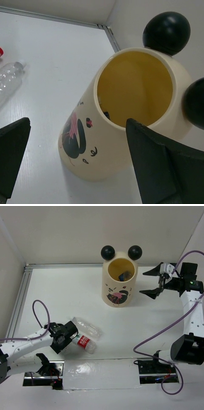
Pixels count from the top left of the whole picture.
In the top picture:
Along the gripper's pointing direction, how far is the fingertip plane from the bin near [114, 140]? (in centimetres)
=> around 4.5 centimetres
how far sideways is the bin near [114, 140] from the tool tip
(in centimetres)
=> right 5.5 centimetres
